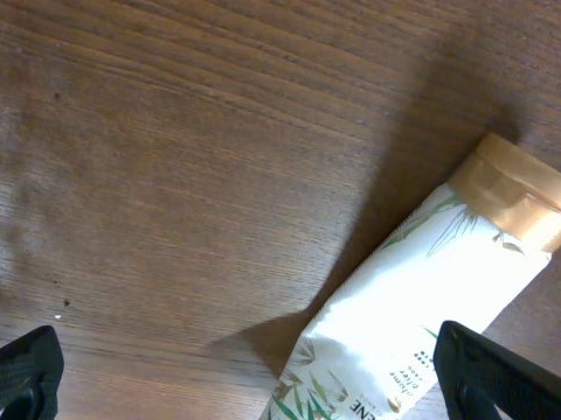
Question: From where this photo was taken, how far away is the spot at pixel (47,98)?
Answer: 0.151 metres

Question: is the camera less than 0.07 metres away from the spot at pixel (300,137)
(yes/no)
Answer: no

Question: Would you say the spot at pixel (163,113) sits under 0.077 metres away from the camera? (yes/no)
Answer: no

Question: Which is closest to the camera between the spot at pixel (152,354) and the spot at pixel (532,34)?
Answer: the spot at pixel (532,34)

